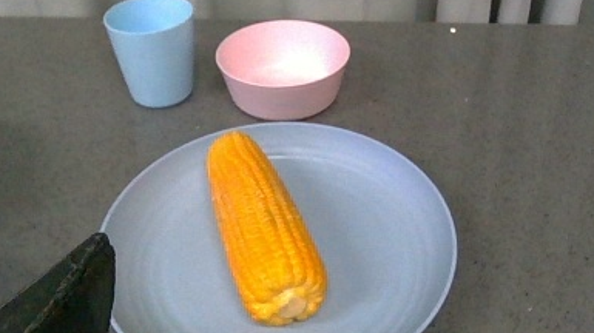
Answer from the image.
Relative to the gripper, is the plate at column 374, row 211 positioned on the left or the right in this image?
right
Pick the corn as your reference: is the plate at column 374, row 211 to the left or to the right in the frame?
right
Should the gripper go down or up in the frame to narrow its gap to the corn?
down
